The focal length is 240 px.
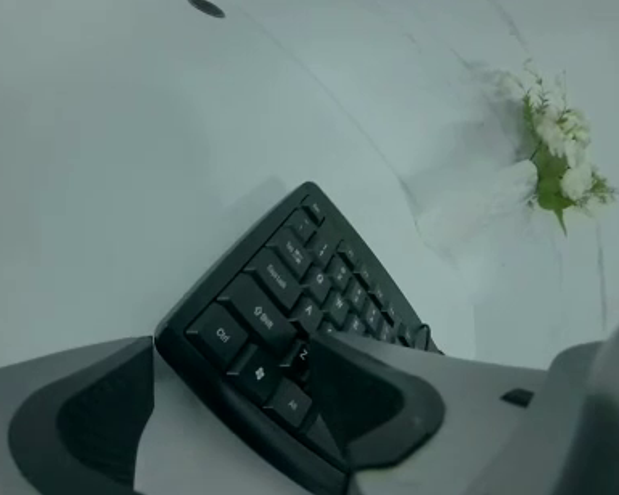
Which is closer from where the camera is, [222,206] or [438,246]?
[222,206]

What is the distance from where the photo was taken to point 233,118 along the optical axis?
0.197 m

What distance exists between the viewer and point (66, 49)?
0.287 ft

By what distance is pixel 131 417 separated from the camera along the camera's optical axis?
5.7 cm

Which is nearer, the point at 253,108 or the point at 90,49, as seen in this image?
the point at 90,49

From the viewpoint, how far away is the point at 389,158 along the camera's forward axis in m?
0.452

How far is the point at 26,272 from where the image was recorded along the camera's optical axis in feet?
0.191

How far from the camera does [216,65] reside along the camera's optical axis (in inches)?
8.38

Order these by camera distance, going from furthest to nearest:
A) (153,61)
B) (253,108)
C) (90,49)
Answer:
1. (253,108)
2. (153,61)
3. (90,49)

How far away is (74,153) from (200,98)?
0.127 m

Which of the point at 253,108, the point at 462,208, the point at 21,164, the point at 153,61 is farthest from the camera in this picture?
the point at 462,208

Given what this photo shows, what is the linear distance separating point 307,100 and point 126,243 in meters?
0.336

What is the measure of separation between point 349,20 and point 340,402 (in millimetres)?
502

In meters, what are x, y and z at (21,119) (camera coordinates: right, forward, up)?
(-0.156, 0.062, 0.070)

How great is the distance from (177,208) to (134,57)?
0.160 meters

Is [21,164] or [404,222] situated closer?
[21,164]

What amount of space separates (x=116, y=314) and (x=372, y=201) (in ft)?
1.040

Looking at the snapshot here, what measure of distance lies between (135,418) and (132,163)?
0.437 feet

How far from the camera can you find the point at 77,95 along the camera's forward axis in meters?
0.092

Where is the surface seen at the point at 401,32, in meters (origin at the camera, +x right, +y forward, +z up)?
(0.175, 0.319, 0.338)

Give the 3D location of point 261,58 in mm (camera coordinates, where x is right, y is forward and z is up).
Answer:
(-56, 296, 281)

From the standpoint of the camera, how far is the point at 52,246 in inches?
2.73

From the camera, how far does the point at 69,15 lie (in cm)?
9.0
